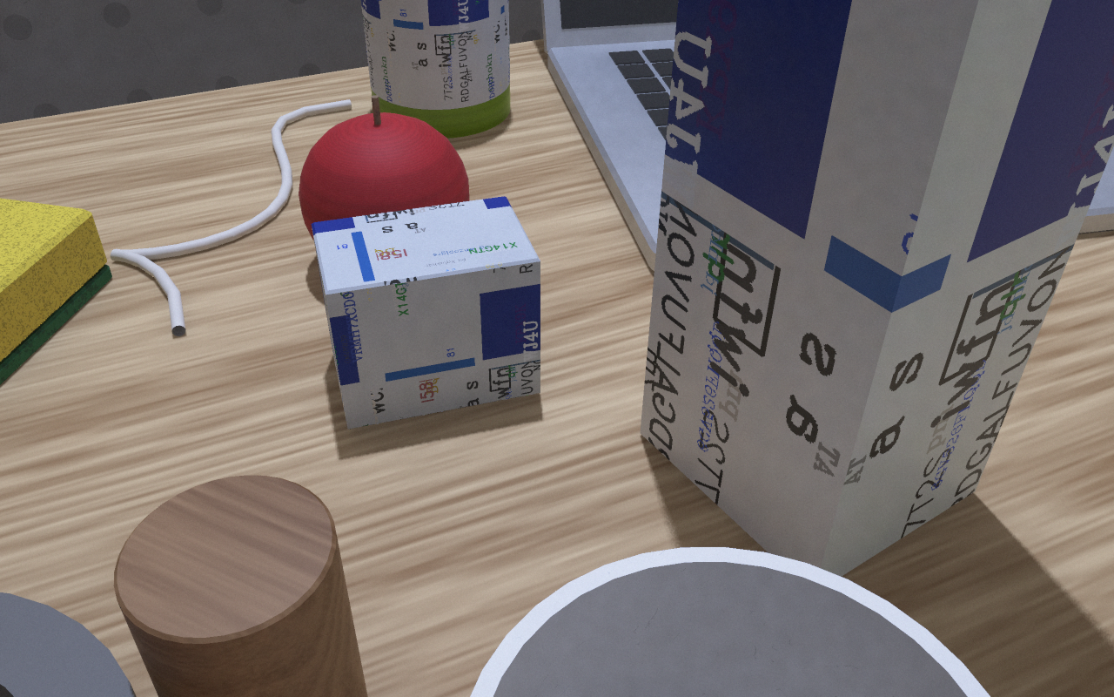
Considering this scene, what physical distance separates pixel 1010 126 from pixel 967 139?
14 mm

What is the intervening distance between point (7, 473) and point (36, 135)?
0.242 meters

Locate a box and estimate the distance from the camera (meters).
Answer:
(430,308), 0.285 meters

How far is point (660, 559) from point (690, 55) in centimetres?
12.5

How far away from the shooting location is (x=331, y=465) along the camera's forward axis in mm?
292

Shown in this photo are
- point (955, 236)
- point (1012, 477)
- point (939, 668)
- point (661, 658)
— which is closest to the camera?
point (939, 668)

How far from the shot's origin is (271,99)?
501 mm

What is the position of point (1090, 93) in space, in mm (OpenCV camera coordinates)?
(109, -52, 198)

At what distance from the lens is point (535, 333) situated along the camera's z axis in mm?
303

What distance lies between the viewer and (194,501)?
7.42 inches

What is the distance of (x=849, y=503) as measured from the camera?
237mm

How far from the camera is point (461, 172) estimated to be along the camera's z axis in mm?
354

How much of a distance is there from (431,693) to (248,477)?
0.248ft

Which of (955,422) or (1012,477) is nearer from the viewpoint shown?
(955,422)

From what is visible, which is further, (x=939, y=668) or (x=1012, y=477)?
(x=1012, y=477)

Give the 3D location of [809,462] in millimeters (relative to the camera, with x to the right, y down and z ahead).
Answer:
(62, 28, 237)

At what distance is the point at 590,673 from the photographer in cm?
16.1

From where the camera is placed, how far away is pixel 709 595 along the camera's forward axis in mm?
157
